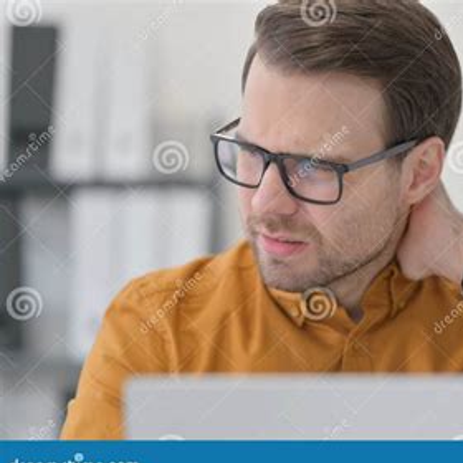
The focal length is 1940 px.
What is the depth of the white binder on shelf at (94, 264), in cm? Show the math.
Endpoints: (87, 190), (84, 356)
Physical size ≈ 35.5 cm
Apparent size = sqrt((87 - 84)^2 + (356 - 190)^2) = 166 px
Depth = focal length * physical size / apparent size = 1940 * 35.5 / 166 = 414.9 cm
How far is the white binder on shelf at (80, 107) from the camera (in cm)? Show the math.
Endpoints: (82, 22), (72, 177)
Physical size ≈ 32.5 cm
Apparent size = sqrt((82 - 72)^2 + (177 - 22)^2) = 155 px
Depth = focal length * physical size / apparent size = 1940 * 32.5 / 155 = 406.8 cm
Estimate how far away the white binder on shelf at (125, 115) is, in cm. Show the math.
Endpoints: (126, 39), (126, 177)
Physical size ≈ 29.0 cm
Apparent size = 177 - 39 = 138 px
Depth = focal length * physical size / apparent size = 1940 * 29.0 / 138 = 407.7 cm
